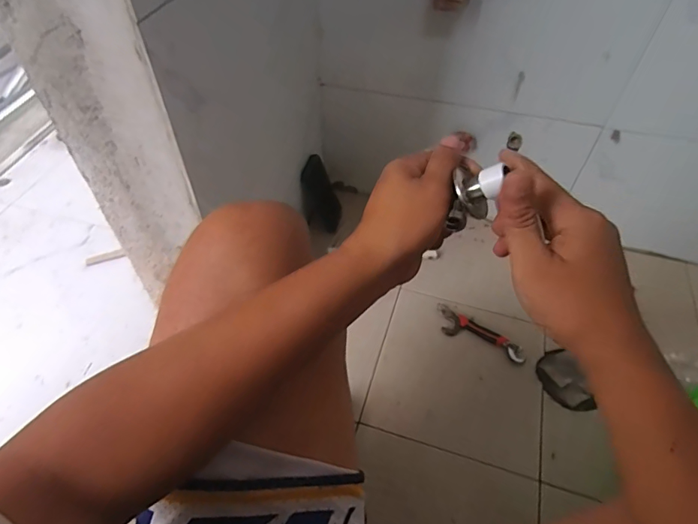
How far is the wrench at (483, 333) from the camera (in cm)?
85.1
